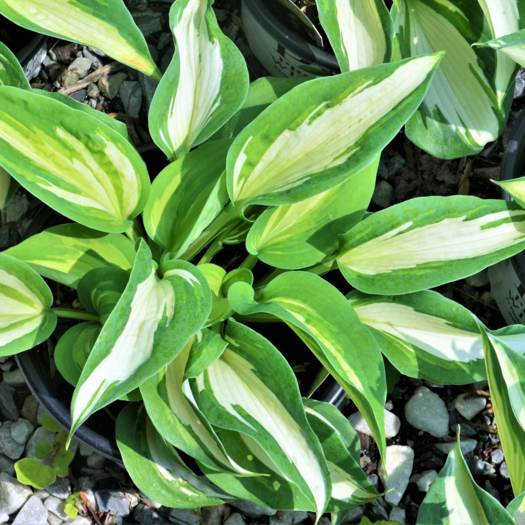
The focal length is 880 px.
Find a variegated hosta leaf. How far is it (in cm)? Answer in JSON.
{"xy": [55, 151], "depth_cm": 49.2}
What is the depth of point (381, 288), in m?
0.516
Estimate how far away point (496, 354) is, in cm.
47.4
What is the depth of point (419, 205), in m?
0.509
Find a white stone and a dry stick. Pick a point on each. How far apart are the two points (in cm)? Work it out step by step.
White stone: pixel (396, 472), depth ≈ 63.3 cm
Dry stick: pixel (92, 78), depth ≈ 69.5 cm
Difference in the image plane ≈ 37.2 cm
Depth difference = 69.5 − 63.3 = 6.2 cm
Distance = √(difference in the image plane² + depth difference²) = √(37.2² + 6.2²) = 37.7 cm
